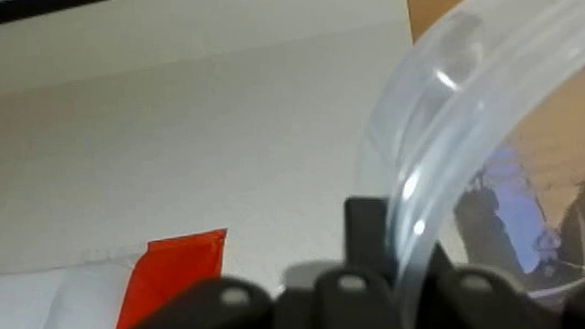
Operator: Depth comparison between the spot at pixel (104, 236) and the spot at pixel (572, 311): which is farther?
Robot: the spot at pixel (104, 236)
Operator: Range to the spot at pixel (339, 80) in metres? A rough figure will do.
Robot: 1.3 m
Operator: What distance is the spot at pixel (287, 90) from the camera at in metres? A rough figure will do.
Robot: 1.3 m
